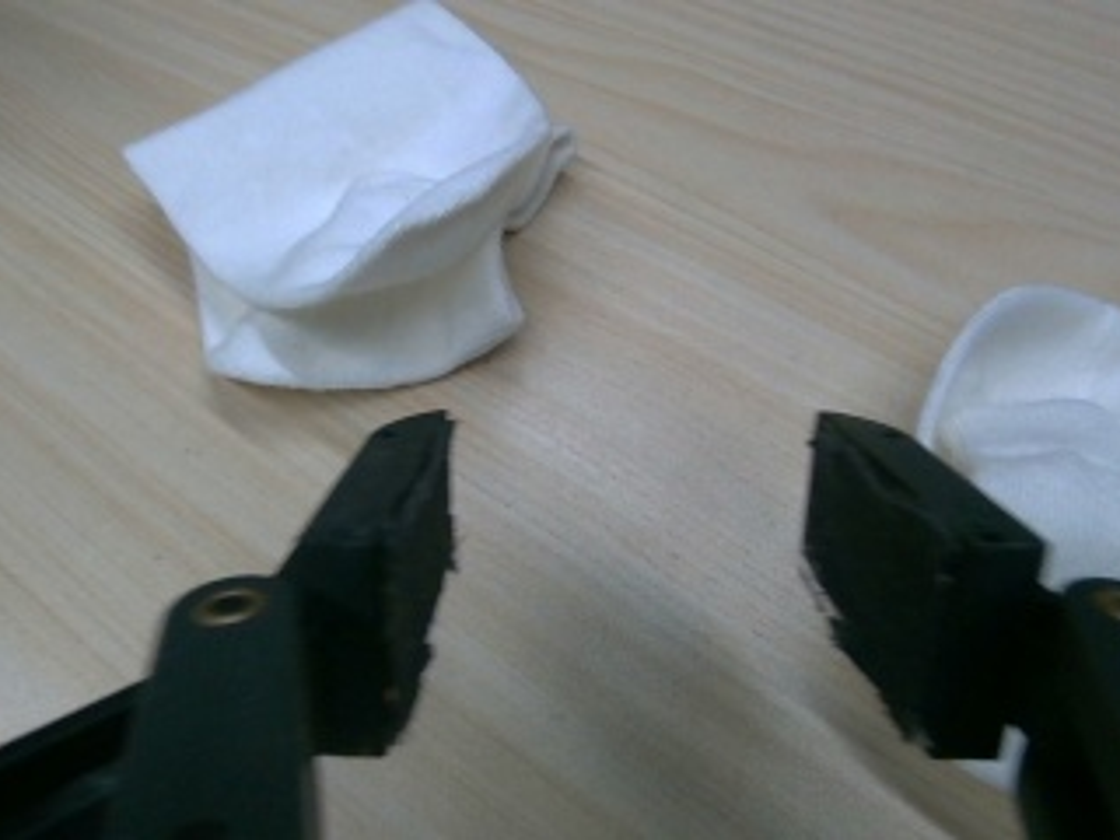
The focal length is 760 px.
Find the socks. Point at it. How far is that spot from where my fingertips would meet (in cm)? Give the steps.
Where the fingertips would meet: pixel (622, 463), depth: about 11.2 cm
Socks: pixel (351, 211), depth: about 15.0 cm
Ahead = object depth - fingertip depth = 15.0 - 11.2 = 3.8 cm
Right of the fingertips: about -5.0 cm
Down from the fingertips: about -4.8 cm
Distance = sqrt(ahead^2 + right^2 + down^2) = sqrt(3.8^2 + (-5.0)^2 + (-4.8)^2) = 7.9 cm
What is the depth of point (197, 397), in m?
0.152
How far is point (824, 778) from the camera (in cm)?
11.7
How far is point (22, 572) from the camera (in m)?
0.134
